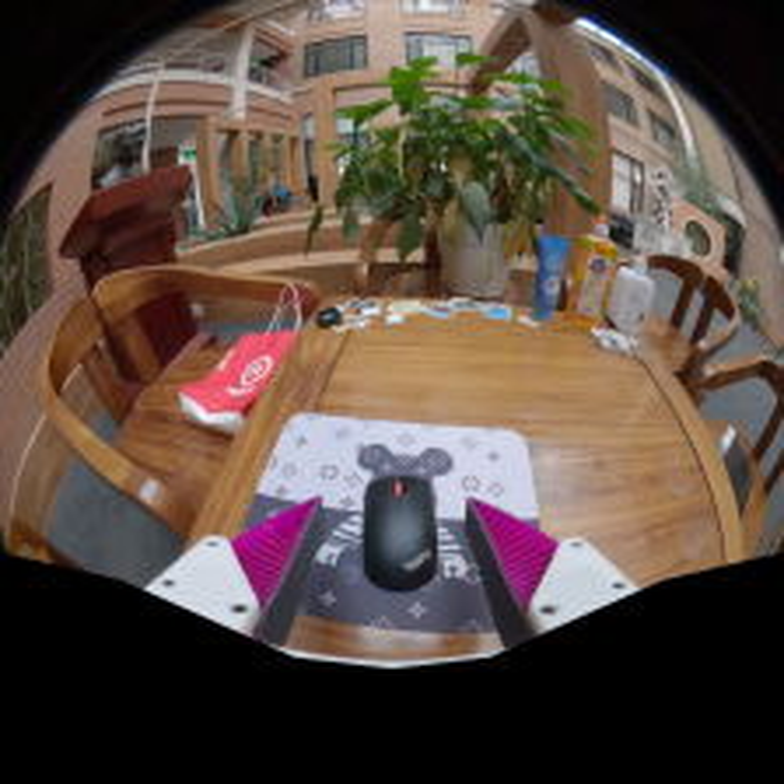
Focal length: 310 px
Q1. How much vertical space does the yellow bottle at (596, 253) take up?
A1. It stands 183 mm high.

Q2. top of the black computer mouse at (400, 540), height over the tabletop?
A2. Its top is 33 mm up.

